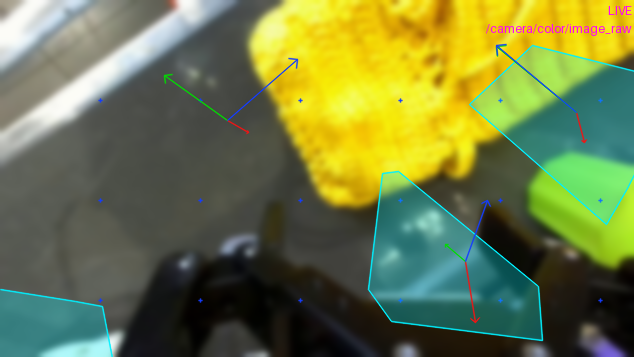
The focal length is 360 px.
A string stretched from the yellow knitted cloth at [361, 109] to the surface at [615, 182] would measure 19.2cm.
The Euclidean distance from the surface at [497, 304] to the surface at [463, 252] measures 25.5cm.
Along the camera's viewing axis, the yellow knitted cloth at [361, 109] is 22.2cm out.
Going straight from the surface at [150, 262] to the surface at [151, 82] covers 12.5cm.
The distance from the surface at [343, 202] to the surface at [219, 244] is 9.6cm.
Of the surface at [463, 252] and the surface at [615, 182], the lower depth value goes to the surface at [615, 182].
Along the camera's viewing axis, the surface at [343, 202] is 24.8cm out.
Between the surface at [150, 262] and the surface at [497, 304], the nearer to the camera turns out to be the surface at [497, 304].
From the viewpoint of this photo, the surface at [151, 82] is 21.0cm away.
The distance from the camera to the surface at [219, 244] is 26.4cm.
